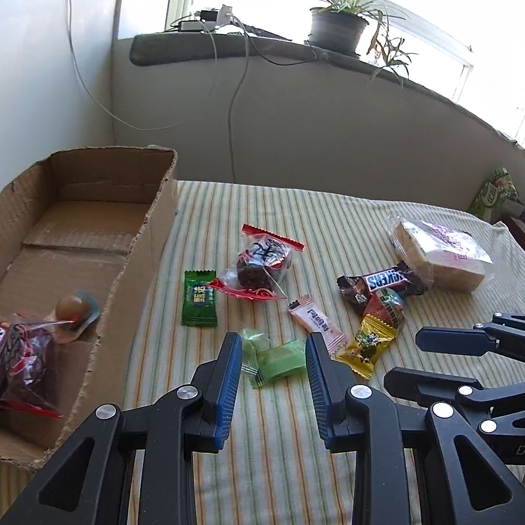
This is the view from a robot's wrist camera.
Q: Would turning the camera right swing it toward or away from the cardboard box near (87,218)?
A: away from
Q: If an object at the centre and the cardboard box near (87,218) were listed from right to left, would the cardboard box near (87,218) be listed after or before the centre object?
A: after
